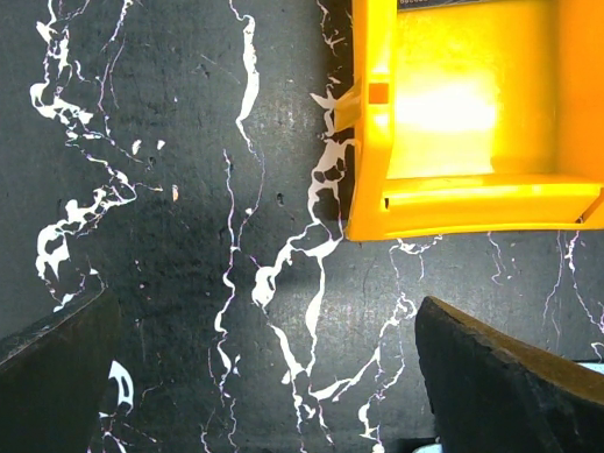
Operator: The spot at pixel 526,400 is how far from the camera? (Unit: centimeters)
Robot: Around 8.5 cm
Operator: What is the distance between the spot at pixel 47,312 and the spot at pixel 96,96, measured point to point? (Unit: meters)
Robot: Around 0.110 m
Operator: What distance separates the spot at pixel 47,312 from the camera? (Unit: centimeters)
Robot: Around 24.3 cm
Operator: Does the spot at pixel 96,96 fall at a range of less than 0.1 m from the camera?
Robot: No
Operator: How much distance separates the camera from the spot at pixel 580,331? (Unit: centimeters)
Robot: Around 26.9 cm
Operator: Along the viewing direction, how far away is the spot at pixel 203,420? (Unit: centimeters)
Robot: Around 25.5 cm
